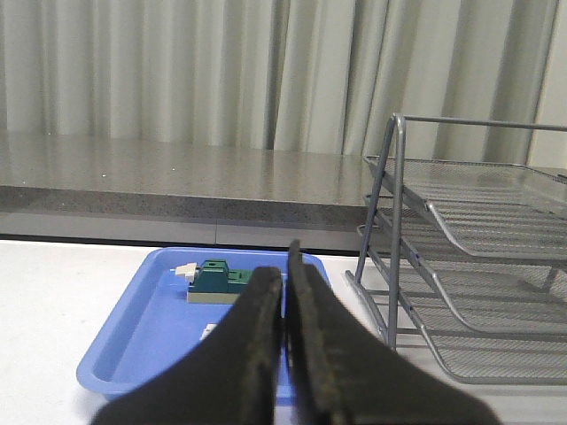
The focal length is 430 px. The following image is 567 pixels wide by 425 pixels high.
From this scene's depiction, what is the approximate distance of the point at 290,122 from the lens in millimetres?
1244

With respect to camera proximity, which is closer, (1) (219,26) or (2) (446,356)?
(2) (446,356)

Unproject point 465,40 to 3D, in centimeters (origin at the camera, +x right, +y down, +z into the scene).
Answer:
(50.7, -42.7, 122.4)

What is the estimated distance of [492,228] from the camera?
46.7 centimetres

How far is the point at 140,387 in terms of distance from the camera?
0.064 meters

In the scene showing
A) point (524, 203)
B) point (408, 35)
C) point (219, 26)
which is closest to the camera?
point (524, 203)

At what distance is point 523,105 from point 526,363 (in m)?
0.984

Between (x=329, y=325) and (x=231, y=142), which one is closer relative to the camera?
(x=329, y=325)

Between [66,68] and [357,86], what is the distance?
0.785 m

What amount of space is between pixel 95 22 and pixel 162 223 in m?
0.727

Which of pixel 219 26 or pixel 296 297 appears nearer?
pixel 296 297

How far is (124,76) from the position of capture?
3.799 feet

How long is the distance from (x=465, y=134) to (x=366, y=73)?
367 mm

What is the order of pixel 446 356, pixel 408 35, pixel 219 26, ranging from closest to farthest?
1. pixel 446 356
2. pixel 219 26
3. pixel 408 35

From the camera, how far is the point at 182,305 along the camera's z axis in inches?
22.26

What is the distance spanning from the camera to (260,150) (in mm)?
1224

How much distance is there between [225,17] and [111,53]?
0.310 meters

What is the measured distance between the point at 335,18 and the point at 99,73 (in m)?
0.649

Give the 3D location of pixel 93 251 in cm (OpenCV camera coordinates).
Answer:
(-31.2, 9.7, 71.4)

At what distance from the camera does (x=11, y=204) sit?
0.723 meters

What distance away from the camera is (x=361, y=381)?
2.49 inches

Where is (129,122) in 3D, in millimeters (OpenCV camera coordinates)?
(-426, -194, 1204)

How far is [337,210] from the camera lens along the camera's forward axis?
0.747 metres
